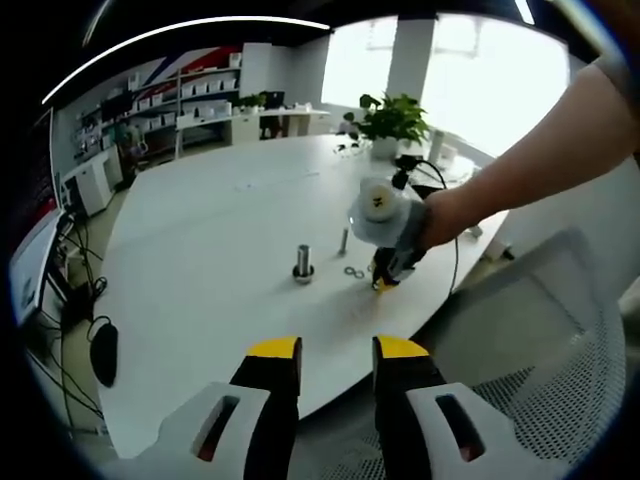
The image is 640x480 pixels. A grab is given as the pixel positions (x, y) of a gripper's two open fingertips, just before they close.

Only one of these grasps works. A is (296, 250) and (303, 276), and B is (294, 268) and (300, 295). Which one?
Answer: A

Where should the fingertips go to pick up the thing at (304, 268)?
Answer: [[290, 262], [317, 263]]

